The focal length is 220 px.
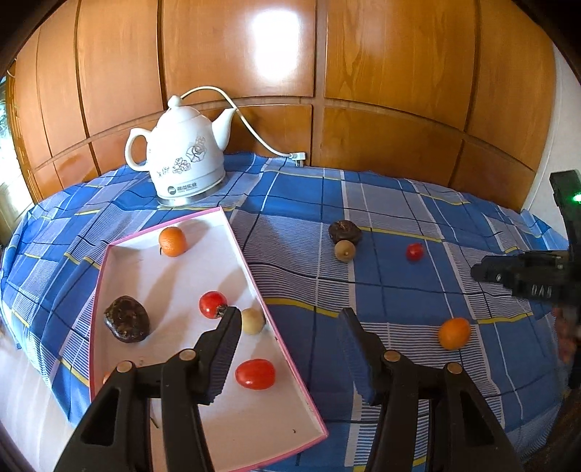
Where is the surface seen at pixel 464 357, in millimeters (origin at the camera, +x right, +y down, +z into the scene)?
(193, 115, 168)

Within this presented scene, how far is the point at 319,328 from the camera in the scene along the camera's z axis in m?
0.20

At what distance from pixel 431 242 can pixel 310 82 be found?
0.40 metres

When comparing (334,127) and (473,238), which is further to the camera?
(334,127)

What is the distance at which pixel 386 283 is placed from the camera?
0.25 m

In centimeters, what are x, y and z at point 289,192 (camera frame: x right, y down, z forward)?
(0.2, -10.7, 38.5)

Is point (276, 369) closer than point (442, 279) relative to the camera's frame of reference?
Yes

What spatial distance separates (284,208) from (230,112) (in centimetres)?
20.7

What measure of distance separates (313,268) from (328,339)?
0.09 m

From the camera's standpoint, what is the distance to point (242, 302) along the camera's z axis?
22.1 centimetres

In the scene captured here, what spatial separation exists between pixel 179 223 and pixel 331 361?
0.26m

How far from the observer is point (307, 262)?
0.27m

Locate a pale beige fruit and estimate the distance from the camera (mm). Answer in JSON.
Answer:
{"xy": [253, 320], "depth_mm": 186}

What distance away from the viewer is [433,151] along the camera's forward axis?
0.42m

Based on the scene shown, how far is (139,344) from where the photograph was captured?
0.580ft

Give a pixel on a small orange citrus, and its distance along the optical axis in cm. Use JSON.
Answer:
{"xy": [173, 241], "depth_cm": 24.9}

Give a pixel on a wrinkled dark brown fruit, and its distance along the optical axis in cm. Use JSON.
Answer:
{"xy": [127, 320], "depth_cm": 16.9}

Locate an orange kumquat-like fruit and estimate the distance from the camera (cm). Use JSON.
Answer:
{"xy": [454, 333], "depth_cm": 16.8}

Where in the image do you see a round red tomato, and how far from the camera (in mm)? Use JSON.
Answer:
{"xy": [212, 304], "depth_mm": 194}

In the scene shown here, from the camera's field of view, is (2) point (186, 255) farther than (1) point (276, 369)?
Yes

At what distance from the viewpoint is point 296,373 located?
0.14 m

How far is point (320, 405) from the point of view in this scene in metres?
0.15

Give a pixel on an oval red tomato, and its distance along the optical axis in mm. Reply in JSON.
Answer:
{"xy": [255, 374], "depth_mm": 149}
